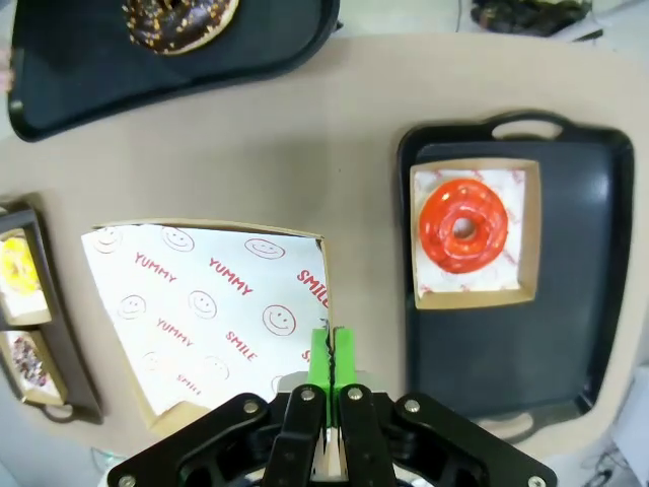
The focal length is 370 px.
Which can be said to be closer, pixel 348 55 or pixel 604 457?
pixel 348 55

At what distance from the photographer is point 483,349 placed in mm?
410

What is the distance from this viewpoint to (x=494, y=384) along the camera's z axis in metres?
0.423

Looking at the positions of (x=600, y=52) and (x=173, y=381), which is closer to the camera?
(x=173, y=381)

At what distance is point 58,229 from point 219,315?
425 millimetres

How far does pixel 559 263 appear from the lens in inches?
14.64

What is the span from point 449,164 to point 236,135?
8.71 inches

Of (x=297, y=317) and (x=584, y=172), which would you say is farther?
(x=584, y=172)

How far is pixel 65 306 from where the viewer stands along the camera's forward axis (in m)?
0.461

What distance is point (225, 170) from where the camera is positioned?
38.5 cm

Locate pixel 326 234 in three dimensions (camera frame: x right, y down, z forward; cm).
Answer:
(0.0, -1.8, 39.4)

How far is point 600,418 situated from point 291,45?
66.9 cm

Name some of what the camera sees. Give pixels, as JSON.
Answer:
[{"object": "dark donut", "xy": [181, 23]}]

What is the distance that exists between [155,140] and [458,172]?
1.090 feet

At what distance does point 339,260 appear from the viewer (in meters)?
0.401

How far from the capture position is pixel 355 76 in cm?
34.6

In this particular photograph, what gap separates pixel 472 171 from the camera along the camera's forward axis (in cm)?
33.0

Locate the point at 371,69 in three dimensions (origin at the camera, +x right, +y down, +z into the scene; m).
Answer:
(0.047, -0.186, 0.343)
